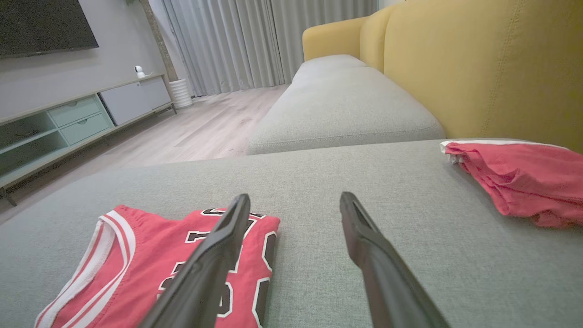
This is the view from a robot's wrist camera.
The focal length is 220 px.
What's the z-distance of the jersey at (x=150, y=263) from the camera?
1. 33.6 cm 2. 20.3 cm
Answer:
2
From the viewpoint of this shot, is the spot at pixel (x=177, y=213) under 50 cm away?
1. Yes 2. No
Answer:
1
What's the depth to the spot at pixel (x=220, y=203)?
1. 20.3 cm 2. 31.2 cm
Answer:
2
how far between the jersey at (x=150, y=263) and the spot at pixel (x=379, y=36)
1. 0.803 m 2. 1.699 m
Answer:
2
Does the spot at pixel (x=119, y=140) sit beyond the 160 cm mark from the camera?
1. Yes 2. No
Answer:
1
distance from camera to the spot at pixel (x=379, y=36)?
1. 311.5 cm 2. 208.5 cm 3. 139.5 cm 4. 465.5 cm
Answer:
3
